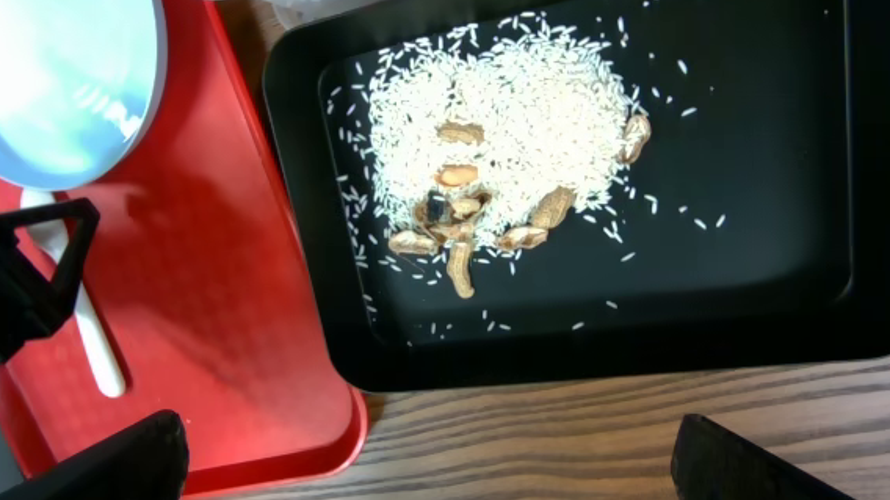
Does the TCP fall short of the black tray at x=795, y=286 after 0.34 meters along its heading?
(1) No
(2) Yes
1
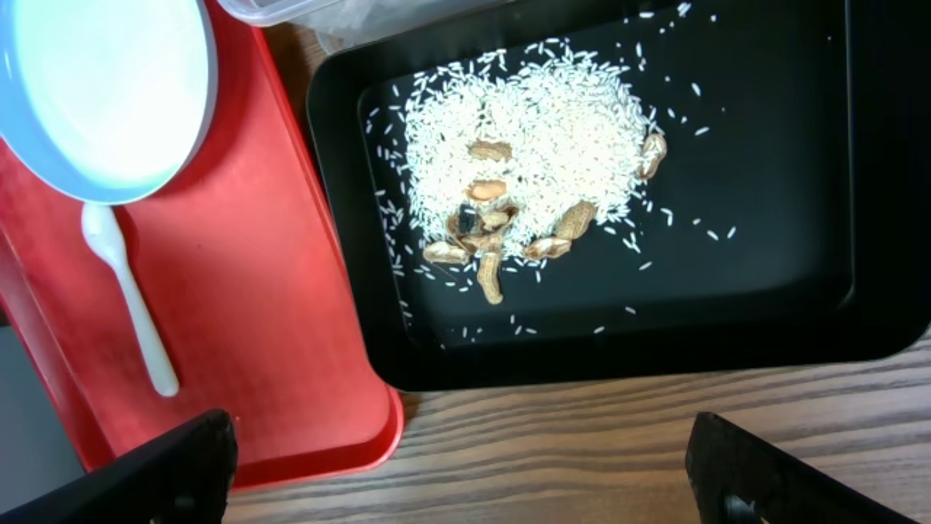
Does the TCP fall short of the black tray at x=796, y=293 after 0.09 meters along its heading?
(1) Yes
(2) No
1
